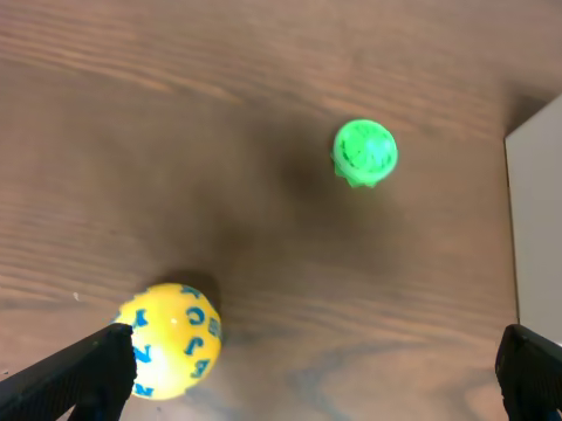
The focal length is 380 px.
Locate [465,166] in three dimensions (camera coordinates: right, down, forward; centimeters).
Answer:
(16.6, -3.9, 32.8)

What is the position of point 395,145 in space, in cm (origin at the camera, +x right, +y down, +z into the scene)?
(9.2, -5.2, 30.1)

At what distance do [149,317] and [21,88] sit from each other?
9.17 inches

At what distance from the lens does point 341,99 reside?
339mm

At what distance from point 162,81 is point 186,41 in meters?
0.05

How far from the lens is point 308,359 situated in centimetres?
26.8

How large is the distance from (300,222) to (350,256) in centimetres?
4.8

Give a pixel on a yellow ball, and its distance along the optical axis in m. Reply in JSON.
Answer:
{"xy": [171, 339], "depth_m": 0.208}

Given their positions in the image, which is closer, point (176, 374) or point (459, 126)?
point (176, 374)

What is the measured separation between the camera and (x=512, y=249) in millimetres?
307

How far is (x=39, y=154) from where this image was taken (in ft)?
0.99

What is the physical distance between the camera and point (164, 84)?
33.0 cm

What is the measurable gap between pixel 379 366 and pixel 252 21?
320 mm

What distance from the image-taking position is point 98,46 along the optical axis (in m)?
0.34

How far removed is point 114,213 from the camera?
29.1cm

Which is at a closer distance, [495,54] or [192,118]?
[192,118]

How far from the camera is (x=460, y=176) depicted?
12.80 inches
